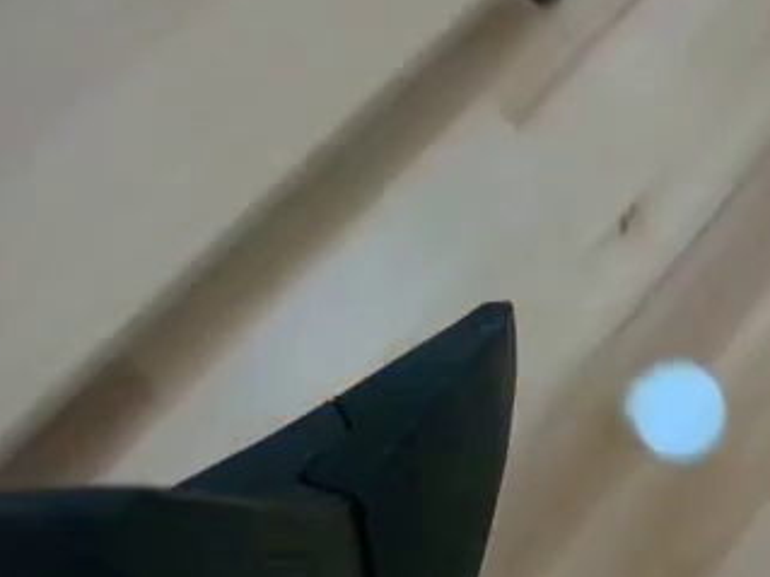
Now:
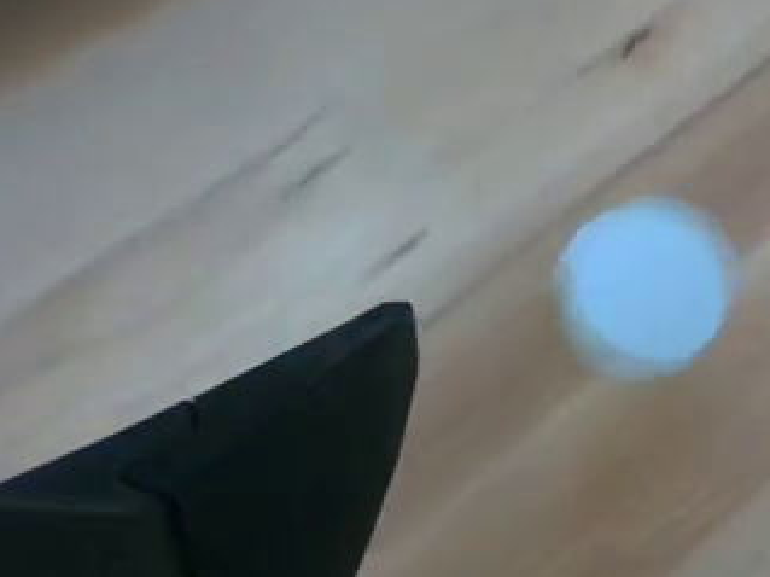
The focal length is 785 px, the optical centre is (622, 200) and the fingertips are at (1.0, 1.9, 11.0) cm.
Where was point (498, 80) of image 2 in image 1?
[543, 266]
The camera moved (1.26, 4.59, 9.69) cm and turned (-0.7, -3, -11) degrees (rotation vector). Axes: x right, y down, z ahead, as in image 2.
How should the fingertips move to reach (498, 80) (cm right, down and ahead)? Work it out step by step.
Match in image 1: (543, 266)
Lens distortion: small
Without the rotation = (543, 266) rotated by (0.7, 3, 11) degrees = (574, 244)
Shift in y = 244 - 80 = 164 px
Pixels from centre = 244 - 200 = 44 px
Depth = (focal length × move down - pixels from centre × move ahead) / shift = (785 × 4.59 - 44 × 9.69) / 164 = (3603.15 - 426.36) / 164 = 3176.79 / 164 = 19.4 cm
Right of the camera = (x - centre x) × depth / focal length = (498 - 622) × 19.4 / 785 = -3.1 cm
Down from the camera = (y - centre y) × depth / focal length = (80 - 200) × 19.4 / 785 = -3.0 cm
From the fingertips = (right, down, depth) - fingertips = (-3.1, -3.0, 19.4) - (1.0, 1.9, 11.0) = (-4.1, -4.9, 8.4) cm
Between the fingers? no
